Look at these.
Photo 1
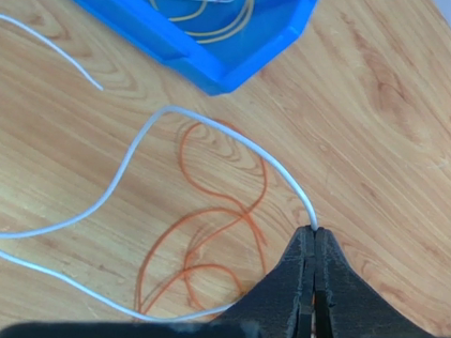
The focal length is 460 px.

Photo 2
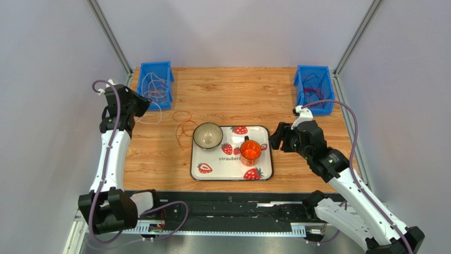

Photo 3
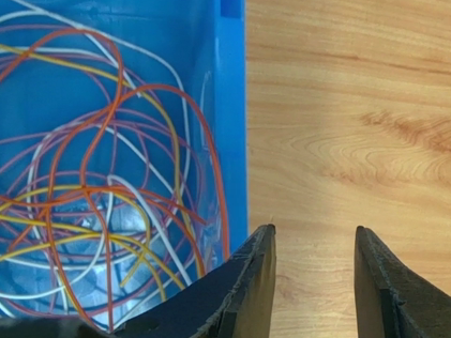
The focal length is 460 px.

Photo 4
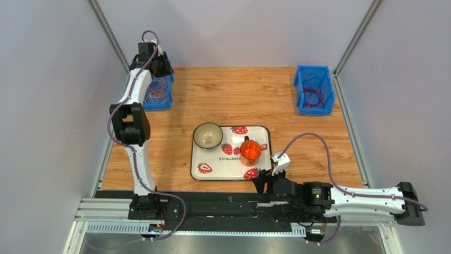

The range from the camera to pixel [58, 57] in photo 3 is 26.4 centimeters.
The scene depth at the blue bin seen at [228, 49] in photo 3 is 16.6 centimeters.
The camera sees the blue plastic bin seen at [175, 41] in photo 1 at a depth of 31.6 centimeters.
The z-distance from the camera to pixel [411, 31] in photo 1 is 52.5 centimeters.
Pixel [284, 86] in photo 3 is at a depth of 28.3 centimeters.
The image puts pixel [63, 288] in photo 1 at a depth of 33.8 centimeters.
